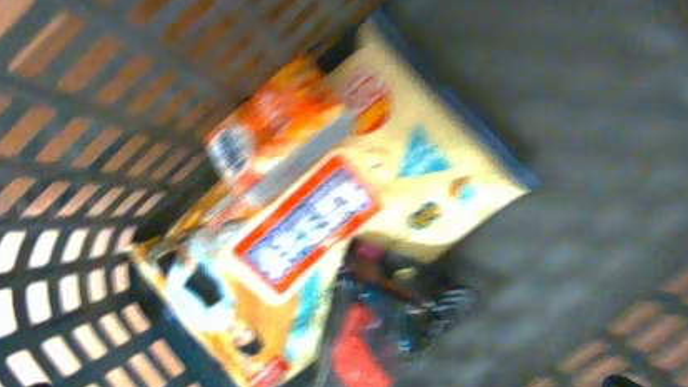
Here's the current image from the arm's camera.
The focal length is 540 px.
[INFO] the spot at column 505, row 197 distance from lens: 31.9 centimetres.
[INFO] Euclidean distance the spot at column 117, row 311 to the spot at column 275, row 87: 16.9 centimetres.
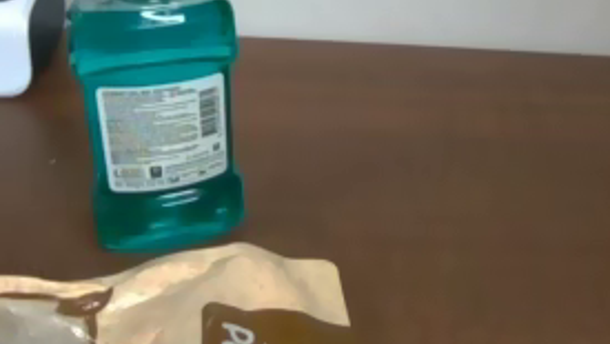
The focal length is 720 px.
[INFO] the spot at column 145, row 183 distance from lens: 36.0 centimetres.
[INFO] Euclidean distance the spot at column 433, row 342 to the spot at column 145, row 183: 15.7 centimetres.
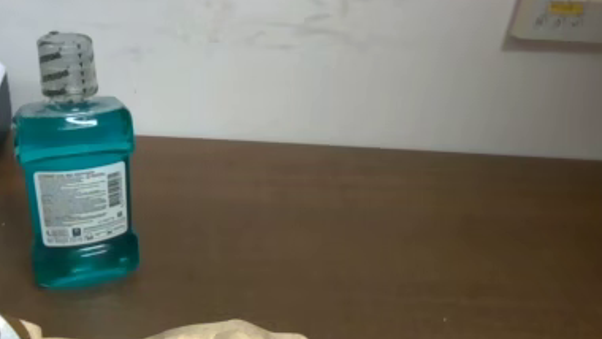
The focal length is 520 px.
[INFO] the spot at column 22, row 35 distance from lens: 54.4 centimetres.
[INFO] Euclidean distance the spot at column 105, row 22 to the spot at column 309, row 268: 35.8 centimetres.
